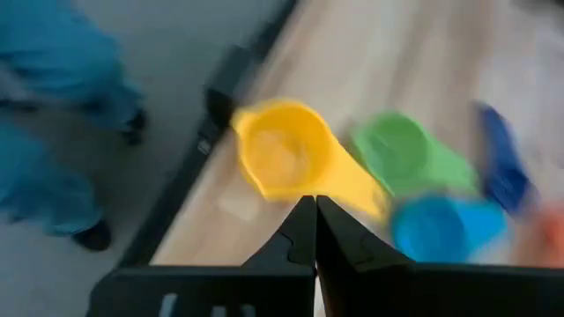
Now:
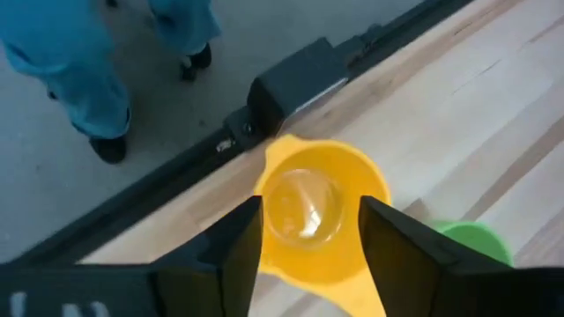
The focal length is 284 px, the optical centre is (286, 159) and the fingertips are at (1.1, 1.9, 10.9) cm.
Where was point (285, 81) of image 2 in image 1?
[226, 81]
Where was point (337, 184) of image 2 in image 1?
[290, 132]
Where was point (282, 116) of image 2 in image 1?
[233, 102]
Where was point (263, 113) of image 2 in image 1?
[220, 110]
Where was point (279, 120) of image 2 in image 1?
[232, 109]
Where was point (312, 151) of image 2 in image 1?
[265, 117]
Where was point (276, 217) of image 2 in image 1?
[264, 175]
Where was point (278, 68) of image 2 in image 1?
[219, 76]
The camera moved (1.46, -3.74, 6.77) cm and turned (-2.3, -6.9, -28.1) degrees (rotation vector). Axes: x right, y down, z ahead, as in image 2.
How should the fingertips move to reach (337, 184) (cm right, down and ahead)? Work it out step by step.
Same point in image 1: (290, 132)
Lens distortion: small
Without the rotation = (290, 132) rotated by (2.3, 6.9, 28.1) degrees = (338, 134)
Disparity in y = 134 − 184 = -50 px
Pixels from centre = 134 − 159 = -25 px
Depth = (focal length × move down − pixels from centre × move ahead) / disparity = (284 × (-3.74) − (-25) × 6.77) / (-50) = (-1062.16 − (-169.25)) / (-50) = -892.91 / (-50) = 17.9 cm
Right of the camera = (x − centre x) × depth / focal length = (337 − 286) × 17.9 / 284 = 3.2 cm
Down from the camera = (y − centre y) × depth / focal length = (184 − 159) × 17.9 / 284 = 1.6 cm
From the fingertips = (right, down, depth) − fingertips = (3.2, 1.6, 17.9) − (1.1, 1.9, 10.9) = (2.1, -0.3, 7.0) cm
Would closing now pinch that exact spot? no
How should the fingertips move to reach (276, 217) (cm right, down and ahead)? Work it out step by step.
Same point in image 1: (264, 175)
Lens distortion: small
Without the rotation = (264, 175) rotated by (2.3, 6.9, 28.1) degrees = (295, 160)
Disparity in y = 160 − 217 = -57 px
Pixels from centre = 160 − 159 = 1 px
Depth = (focal length × move down − pixels from centre × move ahead) / disparity = (284 × (-3.74) − 1 × 6.77) / (-57) = (-1062.16 − 6.77) / (-57) = -1068.93 / (-57) = 18.8 cm
Right of the camera = (x − centre x) × depth / focal length = (276 − 286) × 18.8 / 284 = -0.7 cm
Down from the camera = (y − centre y) × depth / focal length = (217 − 159) × 18.8 / 284 = 3.8 cm
From the fingertips = (right, down, depth) − fingertips = (-0.7, 3.8, 18.8) − (1.1, 1.9, 10.9) = (-1.8, 1.9, 7.9) cm
Would closing now pinch that exact spot? no
